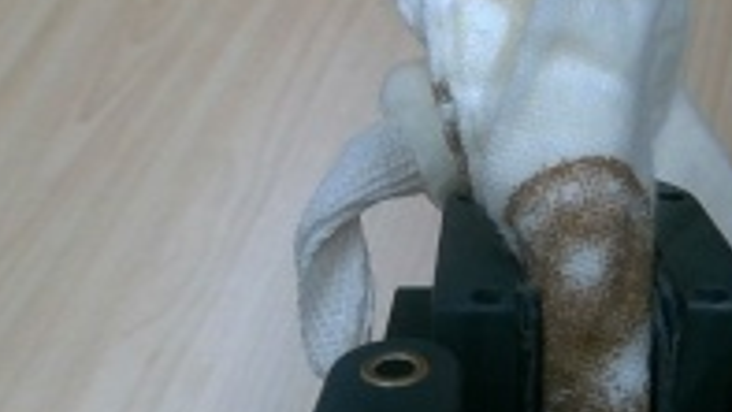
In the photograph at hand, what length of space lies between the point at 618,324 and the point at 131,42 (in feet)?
0.987

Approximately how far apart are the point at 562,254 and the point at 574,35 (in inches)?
1.13

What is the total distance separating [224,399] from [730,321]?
8.58 inches

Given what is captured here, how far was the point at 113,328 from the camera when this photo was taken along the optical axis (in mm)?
289

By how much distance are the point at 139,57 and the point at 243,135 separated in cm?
6.0

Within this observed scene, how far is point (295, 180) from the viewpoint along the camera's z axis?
0.995 feet

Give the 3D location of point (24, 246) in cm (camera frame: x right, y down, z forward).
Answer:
(-11.9, 1.5, 31.1)

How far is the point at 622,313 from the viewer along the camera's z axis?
0.082m

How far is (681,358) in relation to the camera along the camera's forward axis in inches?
2.96

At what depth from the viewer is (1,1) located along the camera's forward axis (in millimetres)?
369

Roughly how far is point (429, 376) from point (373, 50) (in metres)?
0.263

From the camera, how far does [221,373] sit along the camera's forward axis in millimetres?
274

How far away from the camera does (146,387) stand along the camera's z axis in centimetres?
27.7

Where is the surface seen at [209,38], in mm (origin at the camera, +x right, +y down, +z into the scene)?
(-60, -66, 341)

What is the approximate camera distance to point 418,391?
0.070 metres

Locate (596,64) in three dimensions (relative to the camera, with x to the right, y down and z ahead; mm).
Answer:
(28, -17, 95)

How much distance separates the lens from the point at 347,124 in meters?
0.310
